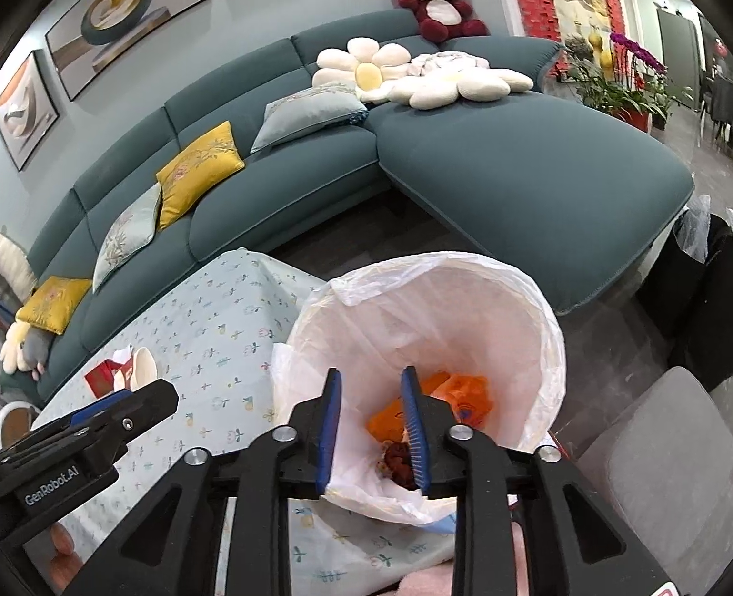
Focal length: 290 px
Estimate the true distance between the orange plastic bag at x=464, y=395 and the white-lined trash bin at x=526, y=290.
[1] 17.3 centimeters
[2] 10.7 centimeters
Answer: [1] 17.3 centimeters
i need the depth for the white-lined trash bin at x=526, y=290
[1] 23.9 centimeters
[2] 14.9 centimeters
Answer: [1] 23.9 centimeters
Tell me if the dark red scrunchie at x=400, y=461 is beyond 50 centimeters from the camera.
[1] Yes
[2] No
Answer: [2] No
What distance is there between the red-and-white paper cup at x=143, y=364 and pixel x=335, y=189?
[1] 35.9 centimeters
[2] 74.4 centimeters
Answer: [2] 74.4 centimeters
